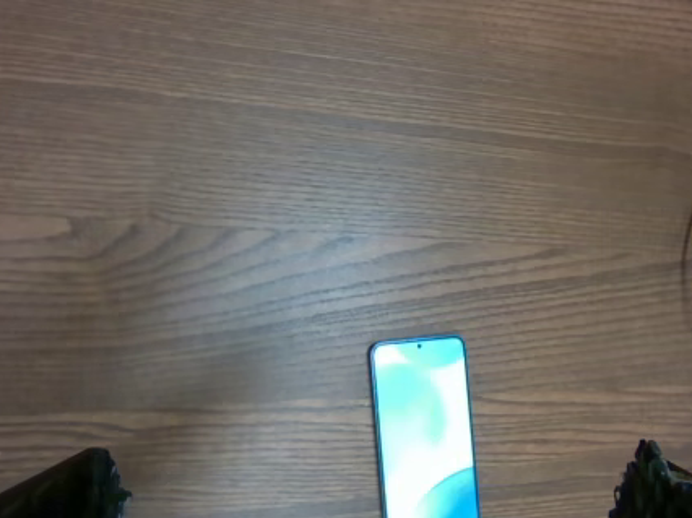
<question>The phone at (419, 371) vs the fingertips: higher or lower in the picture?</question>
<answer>higher</answer>
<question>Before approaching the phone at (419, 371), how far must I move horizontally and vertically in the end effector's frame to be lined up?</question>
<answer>0.031 m to the right, then 0.154 m down</answer>
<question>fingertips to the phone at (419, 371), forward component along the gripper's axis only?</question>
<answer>0.259 m</answer>
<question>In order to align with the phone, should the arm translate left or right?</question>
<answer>right</answer>
